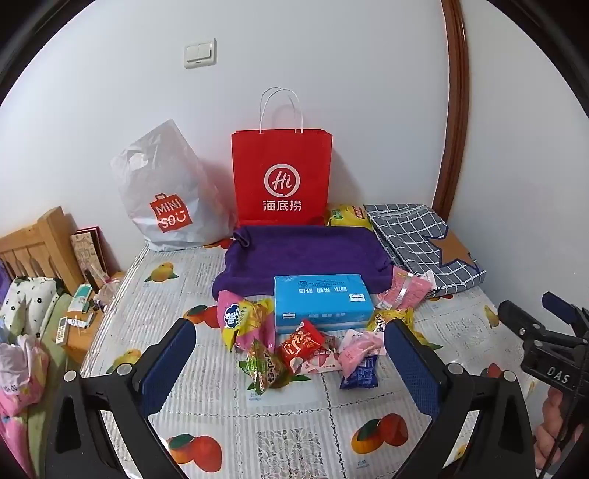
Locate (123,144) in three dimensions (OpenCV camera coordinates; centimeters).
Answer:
(-50.6, -33.6, 48.6)

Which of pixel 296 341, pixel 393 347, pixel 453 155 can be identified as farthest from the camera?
pixel 453 155

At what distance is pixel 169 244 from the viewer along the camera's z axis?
20.54 inches

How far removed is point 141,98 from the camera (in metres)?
0.421

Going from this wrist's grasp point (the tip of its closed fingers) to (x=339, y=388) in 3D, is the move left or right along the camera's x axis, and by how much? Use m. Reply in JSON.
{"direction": "right", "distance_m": 0.069}

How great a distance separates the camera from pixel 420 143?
58.5cm

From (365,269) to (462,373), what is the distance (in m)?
0.439

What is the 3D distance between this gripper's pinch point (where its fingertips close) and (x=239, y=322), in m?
0.203

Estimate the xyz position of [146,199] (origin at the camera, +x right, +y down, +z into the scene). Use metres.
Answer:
(-0.336, -0.133, 0.442)

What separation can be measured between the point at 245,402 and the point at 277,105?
2.115 feet

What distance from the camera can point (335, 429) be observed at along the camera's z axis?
222 millimetres

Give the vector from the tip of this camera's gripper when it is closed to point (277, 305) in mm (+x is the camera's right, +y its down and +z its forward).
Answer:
(-18, 39, 200)

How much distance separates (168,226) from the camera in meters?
0.488

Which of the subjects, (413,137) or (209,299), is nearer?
(209,299)

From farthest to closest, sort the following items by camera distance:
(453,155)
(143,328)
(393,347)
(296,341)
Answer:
(453,155)
(143,328)
(296,341)
(393,347)

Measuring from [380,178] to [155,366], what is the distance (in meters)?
0.733

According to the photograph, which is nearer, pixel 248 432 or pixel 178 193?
pixel 248 432

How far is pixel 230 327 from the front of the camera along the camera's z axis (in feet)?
1.026

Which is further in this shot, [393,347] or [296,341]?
[296,341]

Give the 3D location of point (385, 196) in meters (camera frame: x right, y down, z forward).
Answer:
(0.316, -0.197, 0.687)

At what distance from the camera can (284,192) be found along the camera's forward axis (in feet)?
1.736

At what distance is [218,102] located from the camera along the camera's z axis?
18.86 inches

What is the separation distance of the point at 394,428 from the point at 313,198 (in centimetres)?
50.1

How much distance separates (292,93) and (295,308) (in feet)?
1.748

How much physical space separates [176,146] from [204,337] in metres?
0.377

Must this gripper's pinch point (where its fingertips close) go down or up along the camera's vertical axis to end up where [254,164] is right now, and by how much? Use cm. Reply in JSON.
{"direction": "up", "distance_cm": 24.2}

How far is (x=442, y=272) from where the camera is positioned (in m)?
0.451
